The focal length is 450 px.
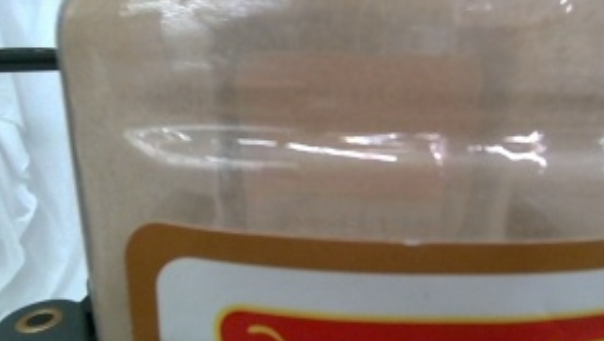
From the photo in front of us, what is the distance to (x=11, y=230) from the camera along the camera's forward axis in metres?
1.497

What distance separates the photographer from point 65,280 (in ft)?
5.400

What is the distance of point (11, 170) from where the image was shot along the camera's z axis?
1495mm

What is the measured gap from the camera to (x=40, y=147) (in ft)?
5.163

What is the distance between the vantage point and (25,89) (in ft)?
5.005

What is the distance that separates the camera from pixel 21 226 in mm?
1535

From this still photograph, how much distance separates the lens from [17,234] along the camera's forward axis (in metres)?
1.515

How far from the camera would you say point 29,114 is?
1.540 meters
